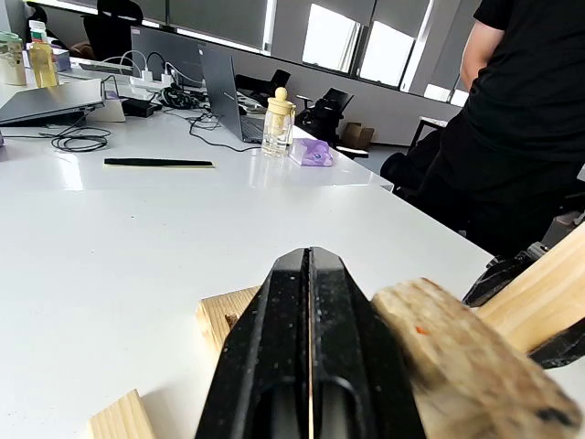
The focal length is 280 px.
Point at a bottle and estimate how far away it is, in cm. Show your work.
Pixel: (277, 119)
Endpoints: (264, 119), (293, 122)
Size in pixels = √((293 − 264)² + (122 − 119)²) = 29 px
Physical size ≈ 8.8 cm
Distance = focal length × physical size ÷ size in pixels = 280 × 8.8 ÷ 29 = 85.0 cm
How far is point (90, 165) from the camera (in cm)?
55.2
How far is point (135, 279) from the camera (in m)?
0.338
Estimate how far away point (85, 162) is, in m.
0.553
